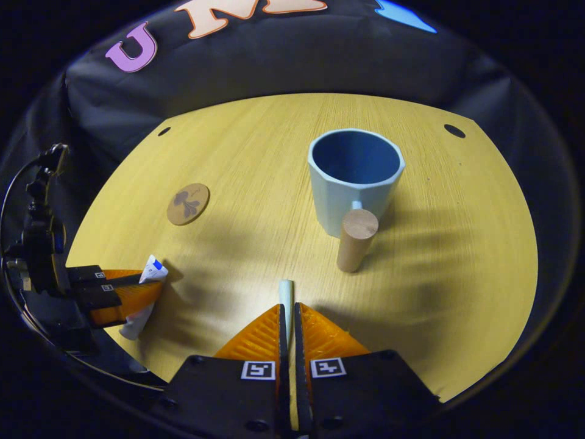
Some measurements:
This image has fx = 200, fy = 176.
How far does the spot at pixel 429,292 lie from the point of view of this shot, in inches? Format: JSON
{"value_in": 6.1}
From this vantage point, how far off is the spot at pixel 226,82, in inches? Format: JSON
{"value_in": 15.9}
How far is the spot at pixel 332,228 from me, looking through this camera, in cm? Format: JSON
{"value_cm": 19.2}
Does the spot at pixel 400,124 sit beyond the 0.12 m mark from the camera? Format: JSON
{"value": true}
